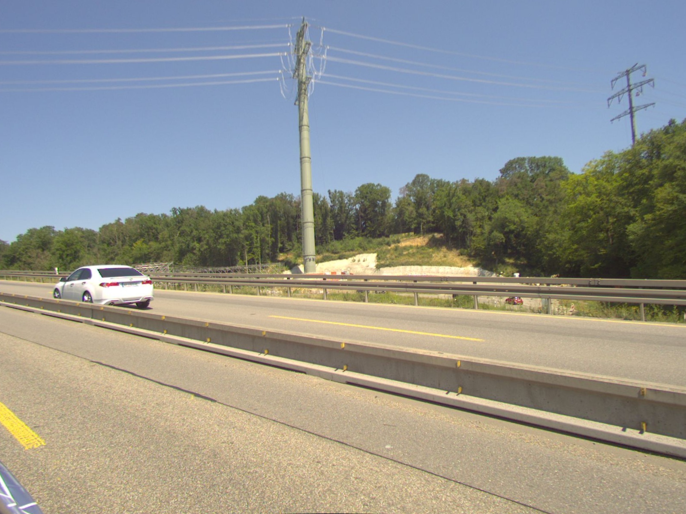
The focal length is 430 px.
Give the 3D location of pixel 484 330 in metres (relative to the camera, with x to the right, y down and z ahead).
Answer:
(2.82, 1.44, 8.62)

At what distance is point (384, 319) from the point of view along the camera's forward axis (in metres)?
10.6

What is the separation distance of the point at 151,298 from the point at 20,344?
408 cm

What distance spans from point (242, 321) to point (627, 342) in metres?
7.96

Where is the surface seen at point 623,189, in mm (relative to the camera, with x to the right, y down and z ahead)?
(46149, -10853, 71618)

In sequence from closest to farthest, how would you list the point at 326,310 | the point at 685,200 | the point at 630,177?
the point at 326,310
the point at 685,200
the point at 630,177

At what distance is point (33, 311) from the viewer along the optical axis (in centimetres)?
1308

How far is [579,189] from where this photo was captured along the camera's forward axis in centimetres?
7876

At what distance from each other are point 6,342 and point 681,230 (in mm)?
60251

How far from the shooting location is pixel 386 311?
39.7ft

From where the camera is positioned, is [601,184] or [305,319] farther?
[601,184]

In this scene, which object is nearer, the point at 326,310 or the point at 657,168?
the point at 326,310

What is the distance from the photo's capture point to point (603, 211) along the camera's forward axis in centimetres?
7073

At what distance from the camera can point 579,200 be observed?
77.7 meters

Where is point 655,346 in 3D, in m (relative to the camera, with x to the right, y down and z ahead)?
(5.14, 1.44, 7.20)

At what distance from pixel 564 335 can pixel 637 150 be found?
74.3 m

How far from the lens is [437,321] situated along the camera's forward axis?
9957 mm

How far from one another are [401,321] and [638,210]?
71.7 metres

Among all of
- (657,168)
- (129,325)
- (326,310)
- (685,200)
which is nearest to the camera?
(129,325)

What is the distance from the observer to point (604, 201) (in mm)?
75155

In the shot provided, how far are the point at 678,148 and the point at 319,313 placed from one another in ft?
205

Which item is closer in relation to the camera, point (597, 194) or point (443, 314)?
point (443, 314)

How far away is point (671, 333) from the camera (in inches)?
317
